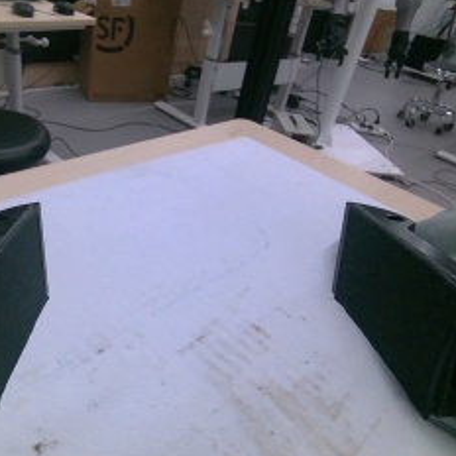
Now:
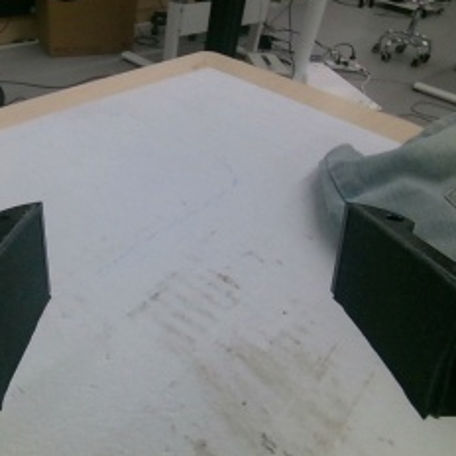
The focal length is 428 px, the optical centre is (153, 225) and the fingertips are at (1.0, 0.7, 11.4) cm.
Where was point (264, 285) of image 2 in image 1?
[290, 337]
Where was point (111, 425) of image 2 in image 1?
[166, 438]
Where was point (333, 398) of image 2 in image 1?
[345, 436]
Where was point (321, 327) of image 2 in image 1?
[337, 376]
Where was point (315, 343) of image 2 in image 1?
[331, 390]
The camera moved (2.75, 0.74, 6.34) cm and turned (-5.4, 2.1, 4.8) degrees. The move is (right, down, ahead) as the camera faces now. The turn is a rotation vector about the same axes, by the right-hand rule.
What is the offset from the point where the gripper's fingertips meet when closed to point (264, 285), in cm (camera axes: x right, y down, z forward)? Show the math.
Same point in image 1: (290, 337)
Lens distortion: small, but there's too little parallax to triangulate reliably
Depth ≈ 27.8 cm
Right of the camera = (x - centre x) * depth / focal length = (264 - 153) * 27.8 / 428 = 7.2 cm
Down from the camera = (y - centre y) * depth / focal length = (285 - 225) * 27.8 / 428 = 3.9 cm
Offset = (right, down, depth) - fingertips = (7.2, 3.9, 27.8) - (1.0, 0.7, 11.4) = (6.2, 3.2, 16.4) cm
Between the fingers? no
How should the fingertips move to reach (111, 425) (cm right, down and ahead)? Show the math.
Same point in image 1: (166, 438)
Lens distortion: small
Without the rotation = (166, 438) rotated by (5.4, -2.1, -4.8) degrees = (165, 389)
Shift in x = 165 - 111 = 54 px
Pixels from centre = 165 - 153 = 12 px
Depth = (focal length * move right - pixels from centre * move ahead) / shift = (428 * 2.75 - 12 * 6.34) / 54 = (1177 - 76.08) / 54 = 1100.92 / 54 = 20.4 cm
Right of the camera = (x - centre x) * depth / focal length = (111 - 153) * 20.4 / 428 = -2.0 cm
Down from the camera = (y - centre y) * depth / focal length = (425 - 225) * 20.4 / 428 = 9.5 cm
Offset = (right, down, depth) - fingertips = (-2.0, 9.5, 20.4) - (1.0, 0.7, 11.4) = (-3.0, 8.8, 9.0) cm
Between the fingers? no
